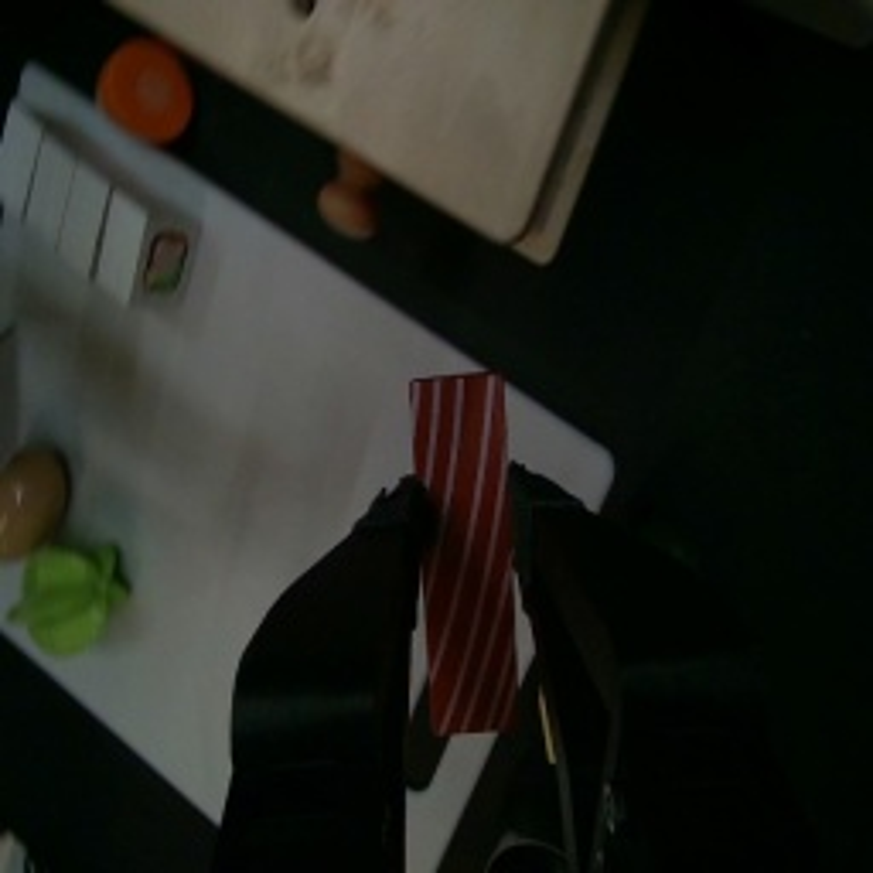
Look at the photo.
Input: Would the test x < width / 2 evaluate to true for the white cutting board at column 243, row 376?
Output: yes
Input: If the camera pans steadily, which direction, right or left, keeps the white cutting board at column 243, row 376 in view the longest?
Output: left
